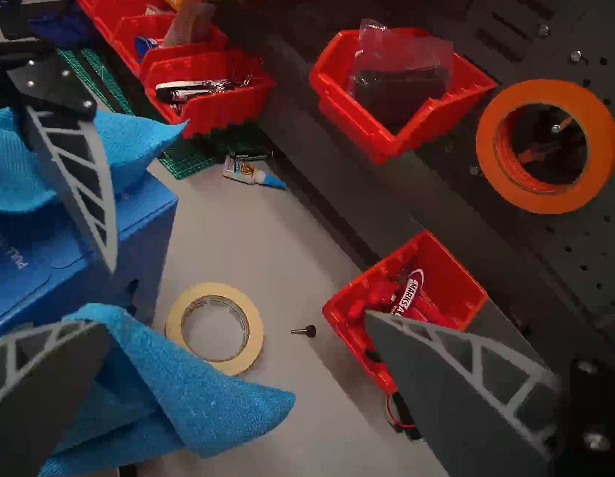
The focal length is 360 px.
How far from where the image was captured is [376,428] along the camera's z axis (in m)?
0.442

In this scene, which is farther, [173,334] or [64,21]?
[64,21]

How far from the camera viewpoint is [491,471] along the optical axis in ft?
0.211

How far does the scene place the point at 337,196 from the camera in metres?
0.523

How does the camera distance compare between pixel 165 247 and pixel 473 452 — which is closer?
pixel 473 452

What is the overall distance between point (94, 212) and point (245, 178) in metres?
0.473

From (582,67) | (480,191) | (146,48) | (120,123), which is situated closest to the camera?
(120,123)

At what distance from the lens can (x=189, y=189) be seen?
0.540 m

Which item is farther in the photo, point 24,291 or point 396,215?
point 396,215

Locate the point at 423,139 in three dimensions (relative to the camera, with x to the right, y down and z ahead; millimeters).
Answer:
(105, -87, 325)

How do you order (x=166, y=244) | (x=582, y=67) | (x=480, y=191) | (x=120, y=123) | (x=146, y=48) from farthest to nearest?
1. (x=146, y=48)
2. (x=480, y=191)
3. (x=582, y=67)
4. (x=166, y=244)
5. (x=120, y=123)

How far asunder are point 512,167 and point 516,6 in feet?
0.498

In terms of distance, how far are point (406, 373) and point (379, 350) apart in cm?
1.4

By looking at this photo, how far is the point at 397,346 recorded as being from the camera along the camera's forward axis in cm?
9.7

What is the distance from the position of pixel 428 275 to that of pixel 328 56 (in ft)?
0.924

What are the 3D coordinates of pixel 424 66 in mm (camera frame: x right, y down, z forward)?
(113, -160, 334)

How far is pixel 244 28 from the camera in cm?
54.4

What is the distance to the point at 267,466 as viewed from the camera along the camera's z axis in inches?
14.42

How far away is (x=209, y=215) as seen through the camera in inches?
20.73

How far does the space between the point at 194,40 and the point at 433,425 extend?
0.617m

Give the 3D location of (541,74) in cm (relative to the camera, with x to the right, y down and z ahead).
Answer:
(22.4, -15.1, 32.5)

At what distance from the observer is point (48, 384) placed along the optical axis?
67 mm

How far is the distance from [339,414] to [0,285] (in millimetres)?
392
